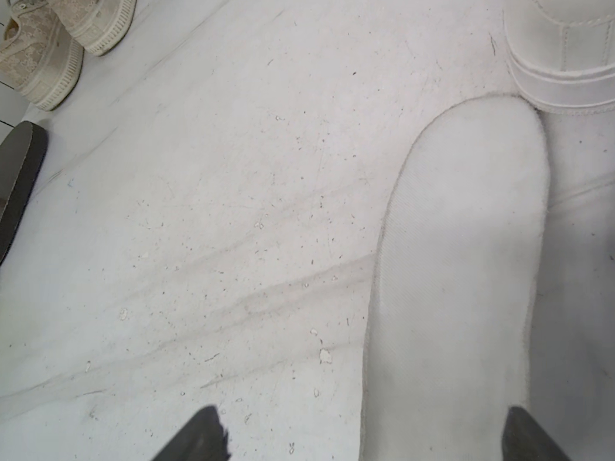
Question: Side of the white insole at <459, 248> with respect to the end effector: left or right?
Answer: right

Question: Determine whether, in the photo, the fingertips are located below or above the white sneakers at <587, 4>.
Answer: below

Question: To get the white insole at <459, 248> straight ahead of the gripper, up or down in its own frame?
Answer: down

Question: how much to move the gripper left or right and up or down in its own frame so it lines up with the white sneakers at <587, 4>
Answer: right: 7.9cm and up: 8.4cm

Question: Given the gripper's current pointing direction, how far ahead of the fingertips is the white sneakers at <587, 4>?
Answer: 9.3cm

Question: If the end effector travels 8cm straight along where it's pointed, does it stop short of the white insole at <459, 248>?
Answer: yes

